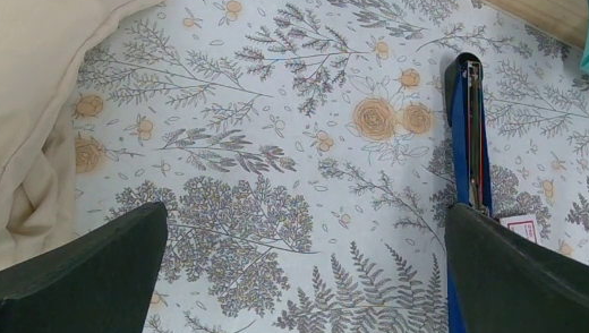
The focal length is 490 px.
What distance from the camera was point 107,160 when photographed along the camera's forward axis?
0.37 meters

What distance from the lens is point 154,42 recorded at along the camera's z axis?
1.312 feet

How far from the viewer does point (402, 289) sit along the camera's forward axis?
0.40 metres

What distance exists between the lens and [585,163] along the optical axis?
1.513 feet

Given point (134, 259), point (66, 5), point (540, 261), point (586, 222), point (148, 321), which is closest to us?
point (540, 261)

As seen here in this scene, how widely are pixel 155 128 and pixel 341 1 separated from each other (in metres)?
0.21

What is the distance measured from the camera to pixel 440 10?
1.533 feet

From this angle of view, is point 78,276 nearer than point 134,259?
Yes

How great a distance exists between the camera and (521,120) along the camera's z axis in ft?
1.50

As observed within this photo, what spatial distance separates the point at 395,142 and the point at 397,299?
13.3 cm

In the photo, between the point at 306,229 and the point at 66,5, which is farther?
the point at 306,229

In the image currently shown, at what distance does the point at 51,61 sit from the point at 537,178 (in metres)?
0.41

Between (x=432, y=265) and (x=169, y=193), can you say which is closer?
(x=169, y=193)

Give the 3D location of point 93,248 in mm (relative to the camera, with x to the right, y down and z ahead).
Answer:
(-42, 17, 105)

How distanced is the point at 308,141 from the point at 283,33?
0.10 m

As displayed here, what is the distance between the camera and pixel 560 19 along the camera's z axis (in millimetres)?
465

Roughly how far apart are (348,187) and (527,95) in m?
0.21

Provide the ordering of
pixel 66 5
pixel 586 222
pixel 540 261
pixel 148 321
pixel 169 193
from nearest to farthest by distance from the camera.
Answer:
1. pixel 540 261
2. pixel 66 5
3. pixel 148 321
4. pixel 169 193
5. pixel 586 222

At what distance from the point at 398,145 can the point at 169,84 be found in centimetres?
20.0

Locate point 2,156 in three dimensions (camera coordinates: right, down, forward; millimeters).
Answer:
(-158, -5, 268)

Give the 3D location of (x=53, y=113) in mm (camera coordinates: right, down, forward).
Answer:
(-137, -30, 281)

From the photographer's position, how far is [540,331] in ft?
0.29

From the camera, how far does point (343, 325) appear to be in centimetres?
37.8
